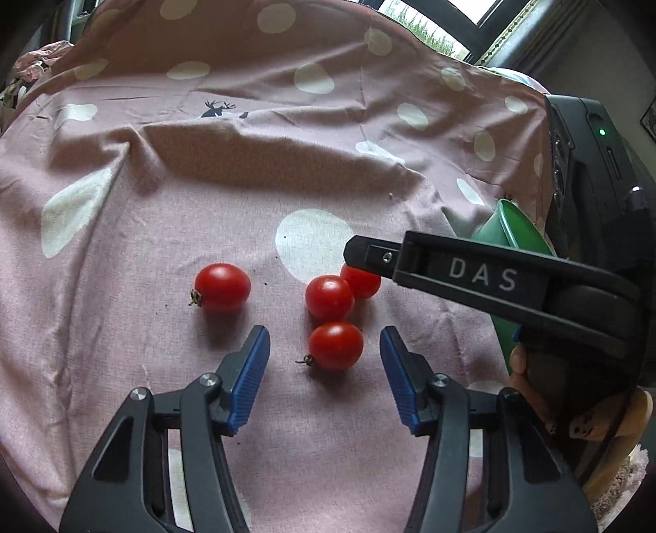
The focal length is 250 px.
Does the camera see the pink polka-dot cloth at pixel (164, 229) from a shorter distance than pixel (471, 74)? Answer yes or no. Yes.
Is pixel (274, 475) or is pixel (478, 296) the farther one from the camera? Pixel (274, 475).
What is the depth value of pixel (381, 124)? 0.345 metres.
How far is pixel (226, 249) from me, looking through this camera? 0.153 metres.
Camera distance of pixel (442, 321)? 0.176 metres.
